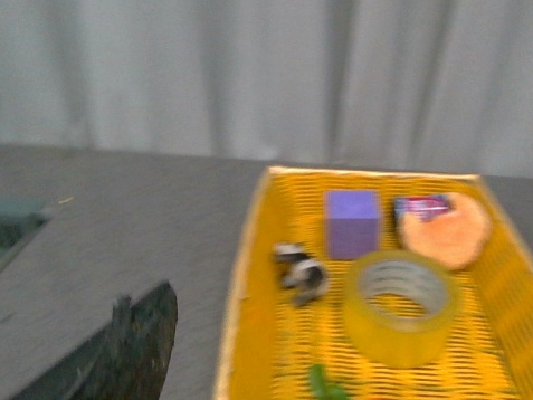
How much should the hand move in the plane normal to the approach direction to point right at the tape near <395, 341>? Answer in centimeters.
right: 6.0 centimeters / down: 22.5 centimeters
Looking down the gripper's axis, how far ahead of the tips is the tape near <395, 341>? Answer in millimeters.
197 millimeters
